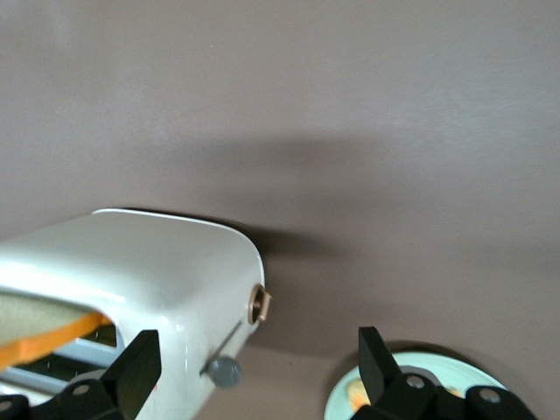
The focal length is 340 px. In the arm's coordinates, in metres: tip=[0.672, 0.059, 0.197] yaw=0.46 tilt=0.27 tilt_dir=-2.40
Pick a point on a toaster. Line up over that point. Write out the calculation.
Toaster: pixel (167, 280)
Going straight down, the gripper lands at: (324, 224)
Offset right in the picture ≈ -0.093 m
Offset up in the picture ≈ -0.012 m
Picture right, in the arm's axes = (cos(yaw), sin(yaw)) = (cos(0.46), sin(0.46)) = (0.896, 0.444)
Picture up, in the arm's axes = (-sin(yaw), cos(yaw)) = (-0.444, 0.896)
Move = offset right × picture right + offset up × picture up = -0.093 × (0.896, 0.444) + (-0.012) × (-0.444, 0.896) = (-0.078, -0.052) m
Goal = tip + move = (0.672, 0.059) + (-0.078, -0.052) = (0.594, 0.007) m
Length of the move = √((-0.078)² + (-0.052)²) = 0.094 m
Lined up to begin with (within 0.02 m)? 0.094 ≥ 0.02, so no
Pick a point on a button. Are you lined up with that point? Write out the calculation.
Button: pixel (225, 371)
Going straight down, the gripper lands at: (324, 224)
Offset right in the picture ≈ -0.048 m
Offset up in the picture ≈ -0.072 m
Picture right, in the arm's axes = (cos(yaw), sin(yaw)) = (cos(0.46), sin(0.46)) = (0.896, 0.444)
Picture up, in the arm's axes = (-sin(yaw), cos(yaw)) = (-0.444, 0.896)
Move = offset right × picture right + offset up × picture up = -0.048 × (0.896, 0.444) + (-0.072) × (-0.444, 0.896) = (-0.011, -0.086) m
Goal = tip + move = (0.672, 0.059) + (-0.011, -0.086) = (0.661, -0.027) m
Length of the move = √((-0.011)² + (-0.086)²) = 0.087 m
Lined up (within 0.02 m)? 0.087 ≥ 0.02, so no
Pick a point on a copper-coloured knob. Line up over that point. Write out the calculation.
Copper-coloured knob: pixel (260, 304)
Going straight down, the gripper lands at: (324, 224)
Offset right in the picture ≈ -0.058 m
Offset up in the picture ≈ -0.075 m
Picture right, in the arm's axes = (cos(yaw), sin(yaw)) = (cos(0.46), sin(0.46)) = (0.896, 0.444)
Picture up, in the arm's axes = (-sin(yaw), cos(yaw)) = (-0.444, 0.896)
Move = offset right × picture right + offset up × picture up = -0.058 × (0.896, 0.444) + (-0.075) × (-0.444, 0.896) = (-0.019, -0.093) m
Goal = tip + move = (0.672, 0.059) + (-0.019, -0.093) = (0.653, -0.034) m
Length of the move = √((-0.019)² + (-0.093)²) = 0.095 m
Lined up to begin with (within 0.02 m)? 0.095 ≥ 0.02, so no
